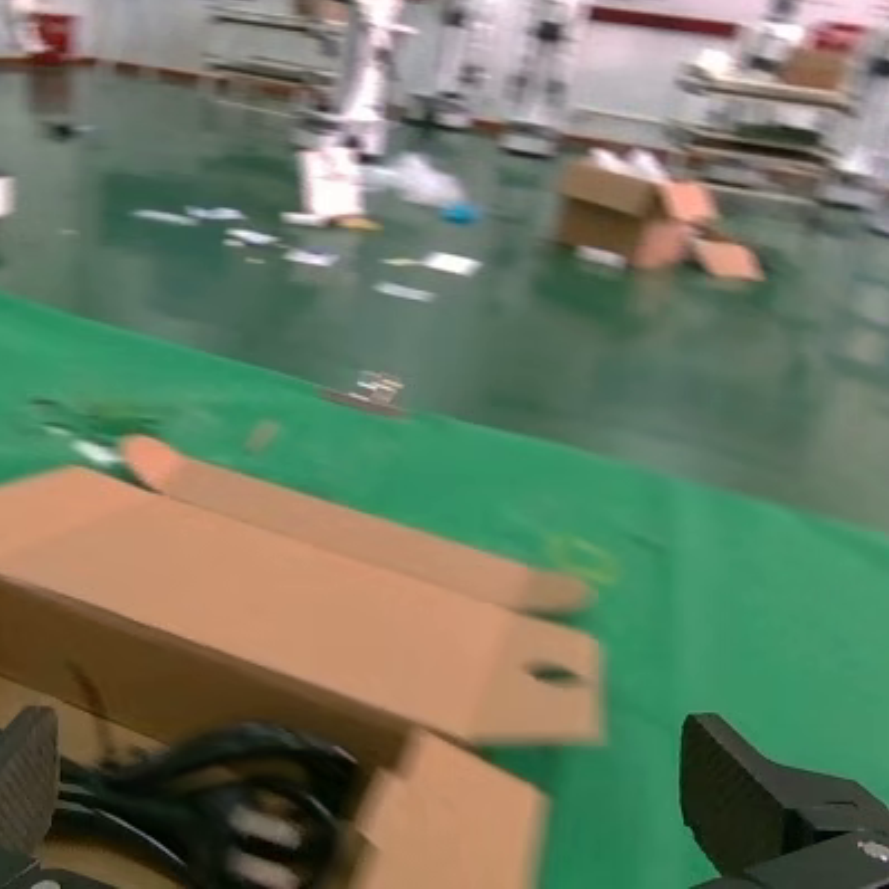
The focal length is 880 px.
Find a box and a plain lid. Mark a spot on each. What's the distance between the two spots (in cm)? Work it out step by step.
Box: pixel (642, 220), depth ≈ 382.2 cm
Plain lid: pixel (438, 660), depth ≈ 39.9 cm
Difference across the image ≈ 155.6 cm
Depth difference = 382.2 − 39.9 = 342.3 cm
Total distance = √(difference across the image² + depth difference²) = √(155.6² + 342.3²) = 376.0 cm
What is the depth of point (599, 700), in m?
0.439
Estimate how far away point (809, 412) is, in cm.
277.8
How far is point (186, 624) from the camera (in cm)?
37.7
